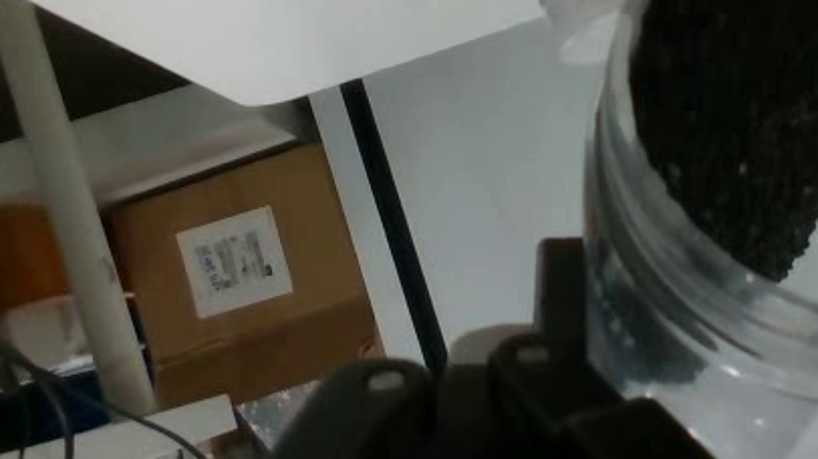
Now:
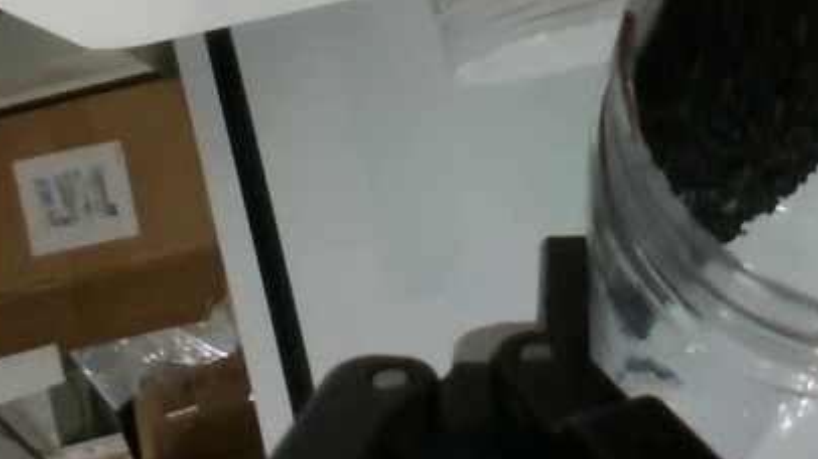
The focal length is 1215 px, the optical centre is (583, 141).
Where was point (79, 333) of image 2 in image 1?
[245, 387]
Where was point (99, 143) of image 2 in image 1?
[252, 210]
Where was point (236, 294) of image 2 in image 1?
[386, 339]
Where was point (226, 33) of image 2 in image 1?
[360, 85]
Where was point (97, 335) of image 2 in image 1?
[261, 388]
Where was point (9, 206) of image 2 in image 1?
[175, 274]
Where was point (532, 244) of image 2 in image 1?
hidden
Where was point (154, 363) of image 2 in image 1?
hidden
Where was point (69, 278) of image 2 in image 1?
[233, 337]
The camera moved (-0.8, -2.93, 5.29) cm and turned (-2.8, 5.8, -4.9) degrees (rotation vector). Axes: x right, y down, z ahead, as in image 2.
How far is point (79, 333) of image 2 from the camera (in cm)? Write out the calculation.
Same point in image 1: (245, 387)
Lens distortion: small
Corrected for the turn = (245, 387) rotated by (2.8, -5.8, 4.9) degrees = (94, 297)
Parallax in y = 297 - 333 = -36 px
Pixels from centre = 297 - 141 = 156 px
Depth = (focal length * move down - pixels from centre * move ahead) / parallax = (1215 * (-2.93) - 156 * 5.29) / (-36) = (-3559.95 - 825.24) / (-36) = -4385.19 / (-36) = 121.8 cm
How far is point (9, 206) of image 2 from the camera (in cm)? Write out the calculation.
Same point in image 1: (175, 274)
Lens distortion: small
Corrected for the turn = (175, 274) rotated by (2.8, -5.8, 4.9) degrees = (27, 176)
Parallax in y = 176 - 206 = -30 px
Pixels from centre = 176 - 141 = 35 px
Depth = (focal length * move down - pixels from centre * move ahead) / parallax = (1215 * (-2.93) - 35 * 5.29) / (-30) = (-3559.95 - 185.15) / (-30) = -3745.1 / (-30) = 124.8 cm
